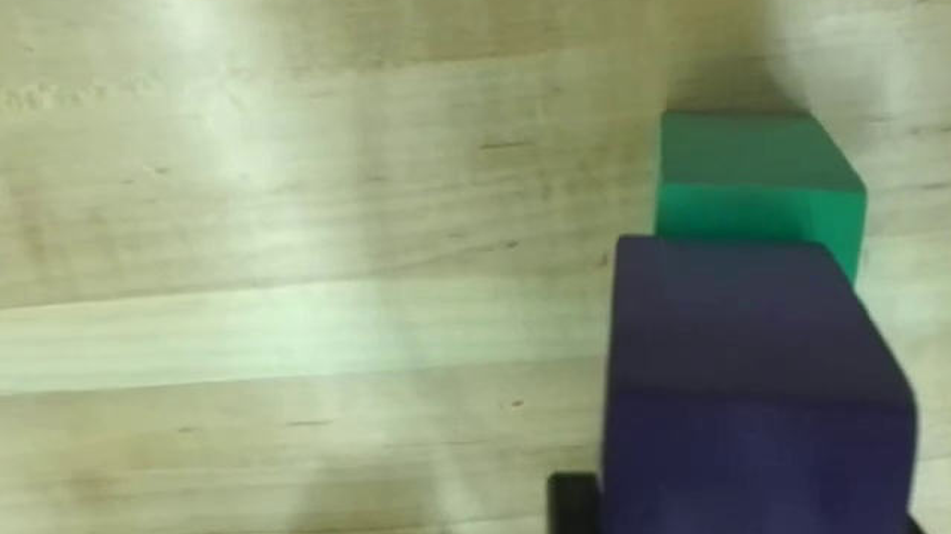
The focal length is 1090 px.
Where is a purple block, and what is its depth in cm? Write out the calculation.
Pixel: (758, 412)
Opposite edges: (602, 511), (904, 528)
Apparent size = √((904 − 602)² + (528 − 511)²) = 302 px
Real size ≈ 3.7 cm
Distance = focal length × real size ÷ apparent size = 1090 × 3.7 ÷ 302 = 13.4 cm
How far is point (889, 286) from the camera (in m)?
0.27
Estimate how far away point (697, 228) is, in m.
0.20
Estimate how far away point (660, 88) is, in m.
0.26
